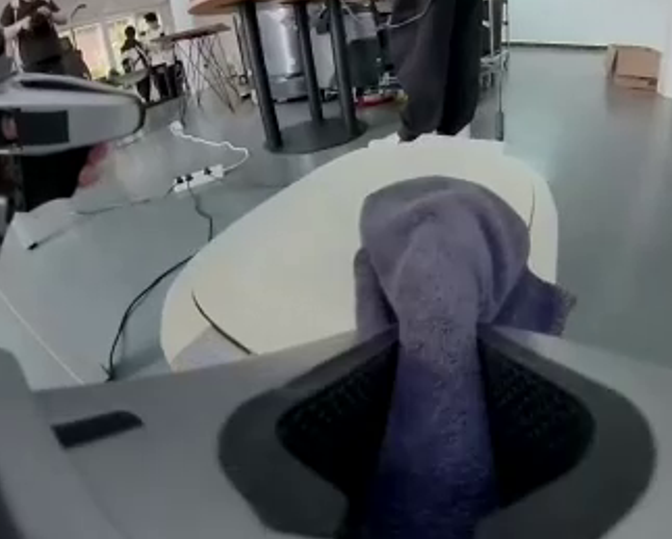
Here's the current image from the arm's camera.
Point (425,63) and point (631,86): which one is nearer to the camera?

point (425,63)

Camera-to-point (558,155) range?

approx. 3.1 feet

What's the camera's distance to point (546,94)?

approx. 5.0 feet

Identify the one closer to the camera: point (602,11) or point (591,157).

point (591,157)

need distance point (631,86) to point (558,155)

approx. 5.2 feet

